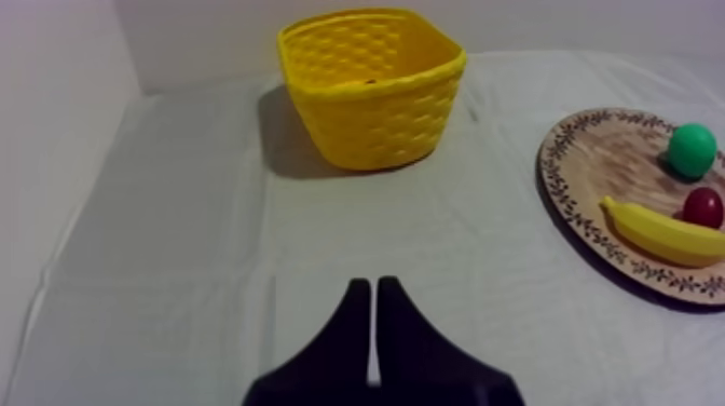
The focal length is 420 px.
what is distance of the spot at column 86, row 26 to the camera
47.0 cm
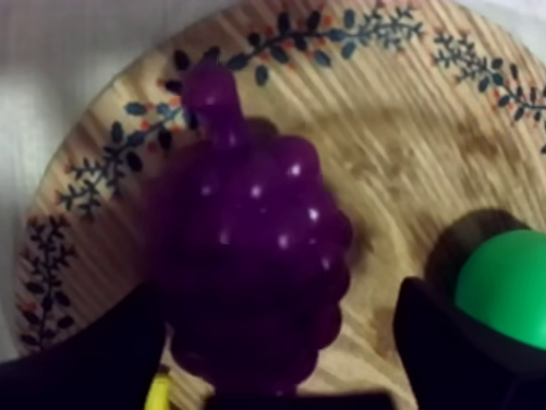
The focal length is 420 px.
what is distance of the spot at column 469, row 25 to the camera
15.8 cm
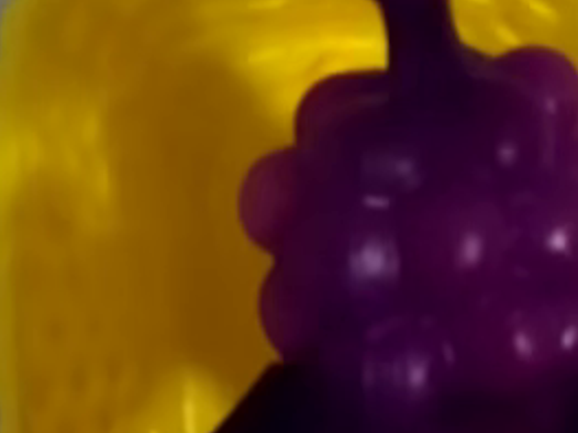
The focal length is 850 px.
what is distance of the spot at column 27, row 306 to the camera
19.9 cm
